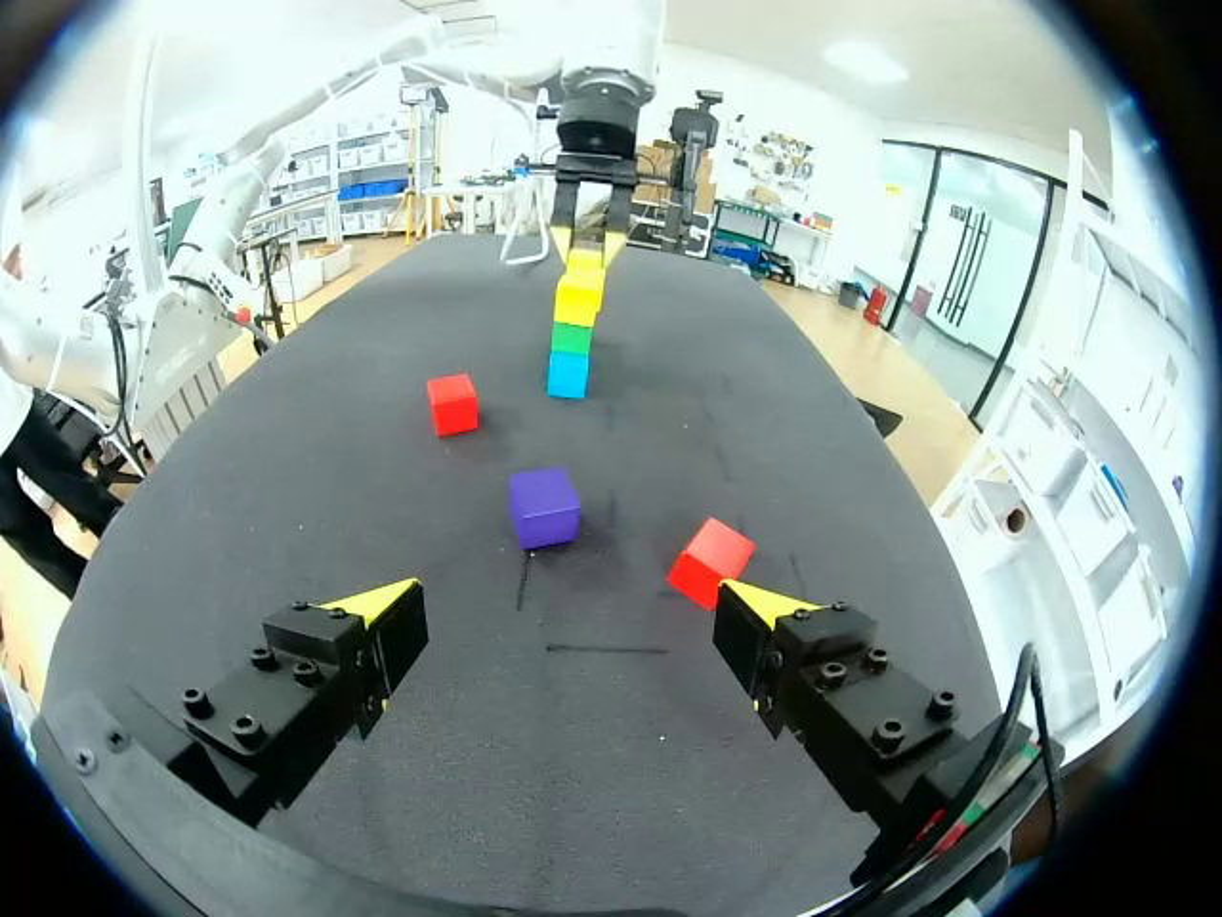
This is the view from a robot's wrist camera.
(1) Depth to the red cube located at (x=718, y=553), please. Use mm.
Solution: 183 millimeters.
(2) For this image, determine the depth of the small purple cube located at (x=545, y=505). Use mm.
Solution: 197 millimeters.
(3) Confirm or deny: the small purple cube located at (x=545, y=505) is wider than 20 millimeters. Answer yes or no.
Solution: Yes.
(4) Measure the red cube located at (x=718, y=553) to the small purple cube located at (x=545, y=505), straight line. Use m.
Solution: 0.088 meters.
